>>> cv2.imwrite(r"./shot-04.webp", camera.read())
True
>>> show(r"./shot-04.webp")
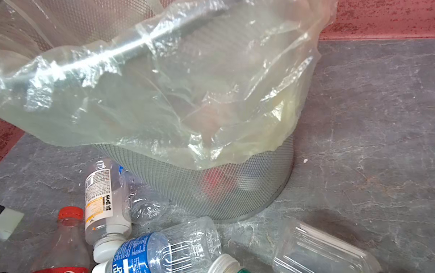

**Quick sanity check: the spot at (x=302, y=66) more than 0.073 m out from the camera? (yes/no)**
Yes.

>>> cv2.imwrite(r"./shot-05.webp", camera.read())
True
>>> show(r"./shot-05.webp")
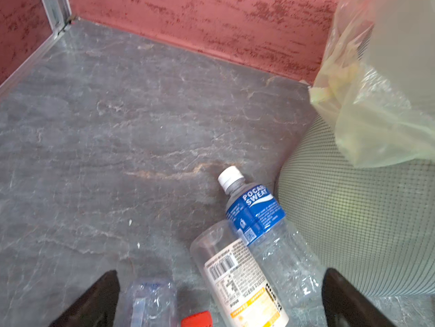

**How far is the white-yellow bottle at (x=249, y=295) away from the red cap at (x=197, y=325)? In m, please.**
Close to 0.05 m.

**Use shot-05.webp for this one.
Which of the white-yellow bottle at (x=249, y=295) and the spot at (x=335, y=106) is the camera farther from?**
I think the white-yellow bottle at (x=249, y=295).

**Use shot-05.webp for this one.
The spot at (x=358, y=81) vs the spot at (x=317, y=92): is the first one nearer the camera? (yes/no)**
Yes.

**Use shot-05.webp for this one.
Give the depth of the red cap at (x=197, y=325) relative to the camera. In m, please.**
Close to 0.22 m.

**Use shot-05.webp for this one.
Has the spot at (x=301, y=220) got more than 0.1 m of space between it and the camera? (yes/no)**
Yes.

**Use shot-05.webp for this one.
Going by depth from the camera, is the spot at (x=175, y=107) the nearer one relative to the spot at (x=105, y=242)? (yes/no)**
No.

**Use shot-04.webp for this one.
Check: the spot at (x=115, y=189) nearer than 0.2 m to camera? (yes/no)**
No.

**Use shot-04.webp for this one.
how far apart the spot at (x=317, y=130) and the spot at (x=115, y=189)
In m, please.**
About 0.33 m, straight-line.

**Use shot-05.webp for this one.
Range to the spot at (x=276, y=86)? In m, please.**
I'd estimate 0.50 m.

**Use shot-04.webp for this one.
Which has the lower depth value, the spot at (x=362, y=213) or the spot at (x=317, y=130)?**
The spot at (x=362, y=213) is closer to the camera.

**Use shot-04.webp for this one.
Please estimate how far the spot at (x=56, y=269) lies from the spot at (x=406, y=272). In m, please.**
It's about 0.43 m.

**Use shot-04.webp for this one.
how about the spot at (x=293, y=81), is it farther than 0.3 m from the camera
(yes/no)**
No.

